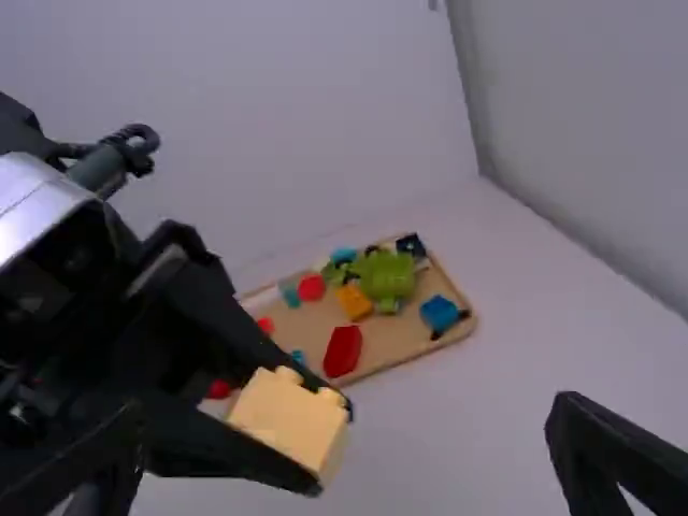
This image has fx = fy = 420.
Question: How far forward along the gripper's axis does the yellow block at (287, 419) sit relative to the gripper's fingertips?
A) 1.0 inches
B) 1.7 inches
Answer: A

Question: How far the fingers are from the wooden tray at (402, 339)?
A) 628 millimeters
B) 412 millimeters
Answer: B

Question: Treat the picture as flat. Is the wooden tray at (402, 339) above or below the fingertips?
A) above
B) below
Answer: A

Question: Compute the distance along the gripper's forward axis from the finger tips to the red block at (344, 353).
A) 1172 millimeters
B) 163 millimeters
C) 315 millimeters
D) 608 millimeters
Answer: C

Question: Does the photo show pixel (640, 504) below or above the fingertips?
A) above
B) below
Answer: B

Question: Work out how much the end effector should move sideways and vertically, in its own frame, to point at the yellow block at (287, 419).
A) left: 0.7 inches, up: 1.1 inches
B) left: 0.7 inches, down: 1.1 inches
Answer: B

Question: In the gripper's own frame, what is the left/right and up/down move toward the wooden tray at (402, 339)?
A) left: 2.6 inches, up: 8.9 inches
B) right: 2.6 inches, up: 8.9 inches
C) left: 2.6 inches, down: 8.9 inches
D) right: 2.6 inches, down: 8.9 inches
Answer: D

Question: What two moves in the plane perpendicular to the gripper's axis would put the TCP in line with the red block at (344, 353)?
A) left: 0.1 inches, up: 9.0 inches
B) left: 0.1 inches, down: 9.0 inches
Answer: B

